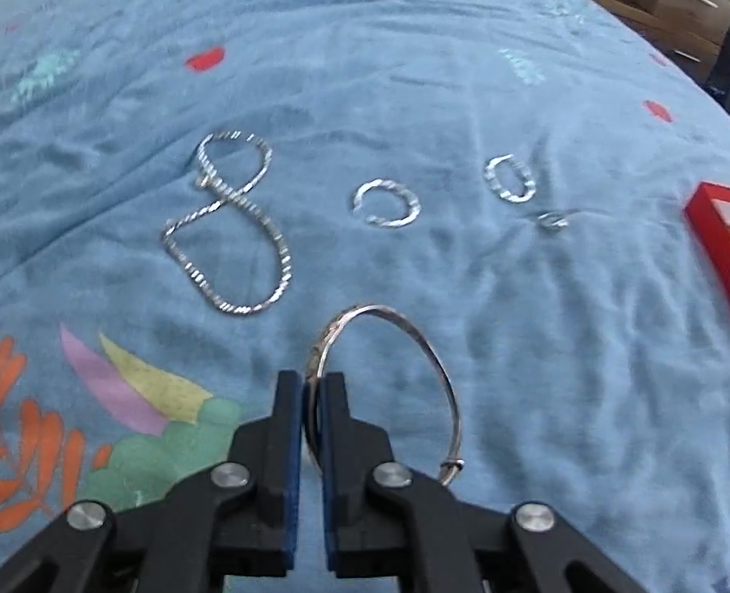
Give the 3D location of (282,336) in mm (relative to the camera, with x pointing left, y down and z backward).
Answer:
(41, 20, -232)

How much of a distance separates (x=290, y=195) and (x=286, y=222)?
24mm

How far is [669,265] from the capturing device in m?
0.30

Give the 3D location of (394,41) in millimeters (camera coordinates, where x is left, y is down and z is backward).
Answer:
(-38, -274, -448)

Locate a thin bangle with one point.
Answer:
(415, 350)

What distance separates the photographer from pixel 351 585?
0.559 feet

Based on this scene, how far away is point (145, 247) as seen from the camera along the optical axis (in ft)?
0.81

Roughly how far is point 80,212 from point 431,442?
250 millimetres

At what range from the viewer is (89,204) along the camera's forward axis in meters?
0.26

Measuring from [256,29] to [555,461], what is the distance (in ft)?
1.55

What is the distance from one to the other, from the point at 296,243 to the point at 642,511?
249 mm

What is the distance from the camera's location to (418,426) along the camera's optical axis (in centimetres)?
21.7

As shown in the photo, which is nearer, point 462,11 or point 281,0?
point 281,0

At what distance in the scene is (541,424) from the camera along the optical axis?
0.22m

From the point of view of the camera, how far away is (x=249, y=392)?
212 millimetres

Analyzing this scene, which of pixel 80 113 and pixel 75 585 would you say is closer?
pixel 75 585

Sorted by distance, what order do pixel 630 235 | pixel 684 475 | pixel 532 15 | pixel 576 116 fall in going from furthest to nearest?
pixel 532 15
pixel 576 116
pixel 630 235
pixel 684 475

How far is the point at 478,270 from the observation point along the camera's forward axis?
272mm
